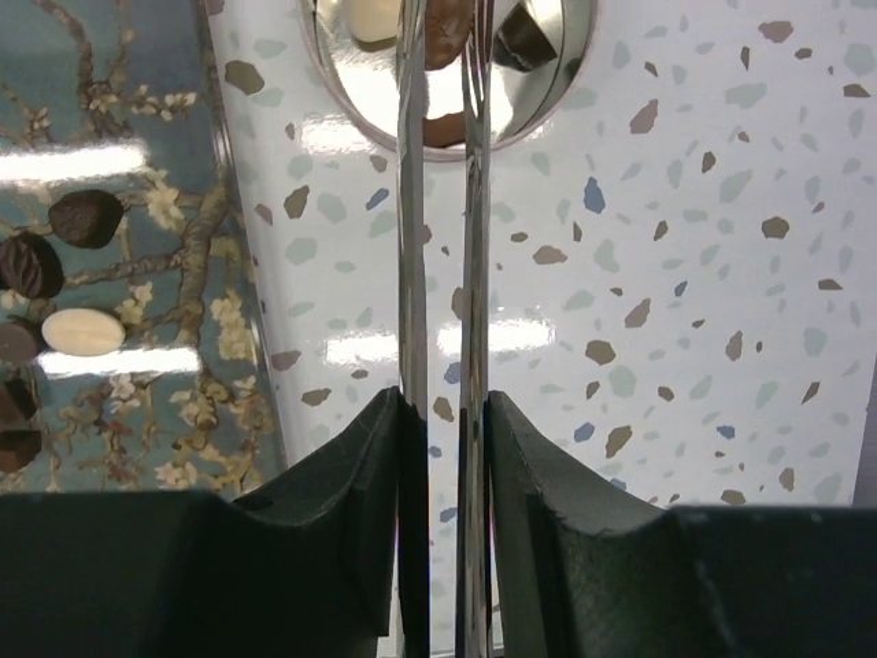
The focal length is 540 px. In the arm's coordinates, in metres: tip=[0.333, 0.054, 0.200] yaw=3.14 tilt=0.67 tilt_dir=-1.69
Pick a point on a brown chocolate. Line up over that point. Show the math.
Brown chocolate: pixel (32, 270)
Spot straight below the gripper: (419, 302)
Error right in the image ≈ -0.208 m
Error up in the image ≈ 0.024 m
Image right, in the arm's axes = (cos(yaw), sin(yaw)) = (cos(3.14), sin(3.14)) = (-1.000, 0.002)
Image up, in the arm's axes = (-sin(yaw), cos(yaw)) = (-0.002, -1.000)
Move = error right × image right + error up × image up = -0.208 × (-1.000, 0.002) + 0.024 × (-0.002, -1.000) = (0.208, -0.024) m
Goal = tip + move = (0.333, 0.054) + (0.208, -0.024) = (0.541, 0.030) m
Length of the move = √(0.208² + (-0.024)²) = 0.209 m
Lined up to begin with (within 0.02 m)? 0.209 ≥ 0.02, so no
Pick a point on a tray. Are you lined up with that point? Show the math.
Tray: pixel (111, 106)
Spot straight below the gripper: (419, 302)
Error right in the image ≈ -0.162 m
Error up in the image ≈ 0.109 m
Image right, in the arm's axes = (cos(yaw), sin(yaw)) = (cos(3.14), sin(3.14)) = (-1.000, 0.002)
Image up, in the arm's axes = (-sin(yaw), cos(yaw)) = (-0.002, -1.000)
Move = error right × image right + error up × image up = -0.162 × (-1.000, 0.002) + 0.109 × (-0.002, -1.000) = (0.162, -0.109) m
Goal = tip + move = (0.333, 0.054) + (0.162, -0.109) = (0.495, -0.055) m
Length of the move = √(0.162² + (-0.109)²) = 0.195 m
Lined up (within 0.02 m)? 0.195 ≥ 0.02, so no
